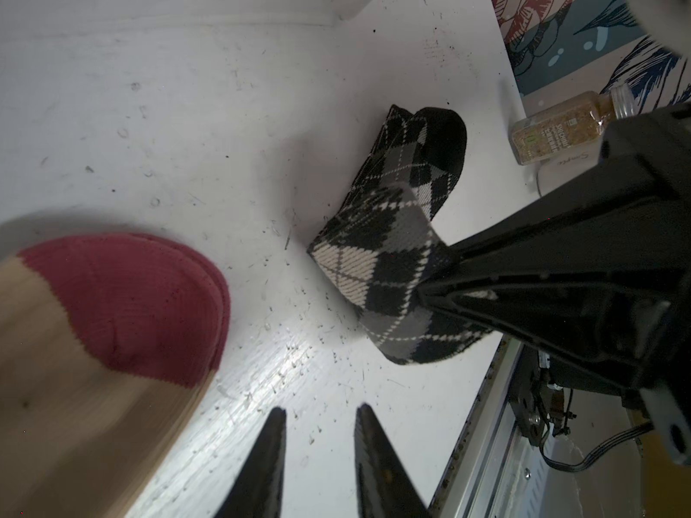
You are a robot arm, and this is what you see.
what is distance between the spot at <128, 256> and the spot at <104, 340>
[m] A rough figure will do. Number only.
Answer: 0.03
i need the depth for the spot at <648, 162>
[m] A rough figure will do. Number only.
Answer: 0.10
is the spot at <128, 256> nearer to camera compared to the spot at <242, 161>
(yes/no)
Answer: yes
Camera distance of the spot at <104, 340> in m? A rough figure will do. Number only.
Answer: 0.09
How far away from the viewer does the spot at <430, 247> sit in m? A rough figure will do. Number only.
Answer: 0.11
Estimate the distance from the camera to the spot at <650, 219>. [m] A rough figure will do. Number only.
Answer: 0.09
